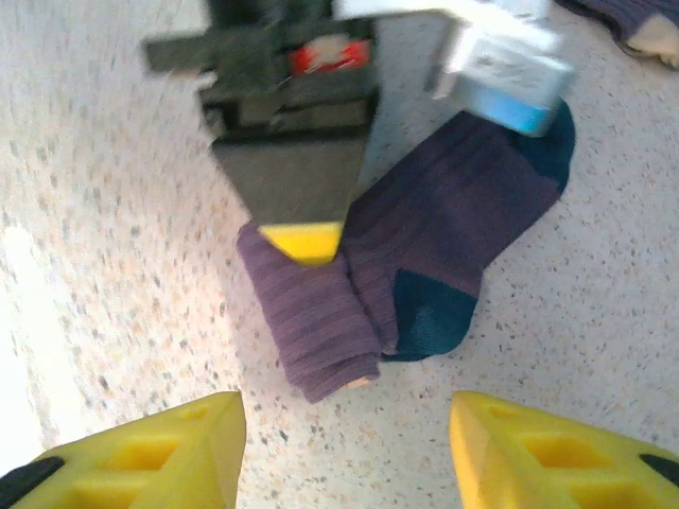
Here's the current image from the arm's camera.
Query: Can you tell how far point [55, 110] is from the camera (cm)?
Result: Approximately 21.7 cm.
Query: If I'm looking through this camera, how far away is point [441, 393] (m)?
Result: Approximately 0.218 m.
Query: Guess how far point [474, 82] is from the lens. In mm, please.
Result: Approximately 130 mm.
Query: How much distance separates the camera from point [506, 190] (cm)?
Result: Approximately 25.0 cm.
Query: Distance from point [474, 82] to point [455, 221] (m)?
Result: Approximately 0.116 m.
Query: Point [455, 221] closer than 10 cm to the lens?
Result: No.
